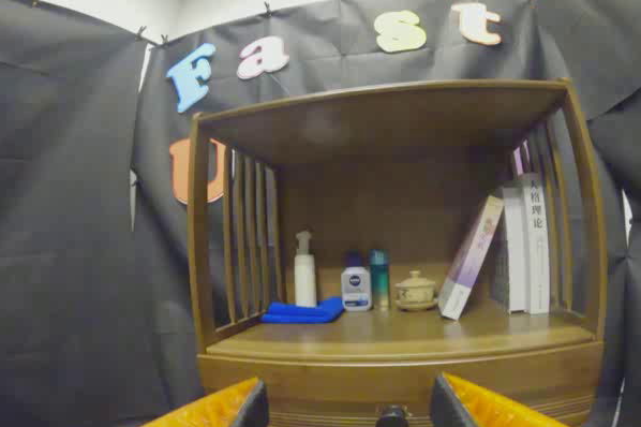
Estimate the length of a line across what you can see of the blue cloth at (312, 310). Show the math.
Physical span ≈ 15.6 cm
Endpoints: (261, 316), (342, 308)
Span in the image = √((342 - 261)² + (316 - 308)²) = 81 px
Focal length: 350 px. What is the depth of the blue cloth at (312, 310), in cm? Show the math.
Depth = focal length · physical span / span in the image = 350 · 15.6 / 81 = 67.4 cm
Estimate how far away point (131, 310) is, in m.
1.07
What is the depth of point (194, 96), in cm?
122.2
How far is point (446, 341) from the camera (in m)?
0.44
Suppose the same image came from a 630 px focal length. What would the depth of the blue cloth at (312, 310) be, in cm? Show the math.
Depth = focal length · physical span / span in the image = 630 · 15.6 / 81 = 121.3 cm
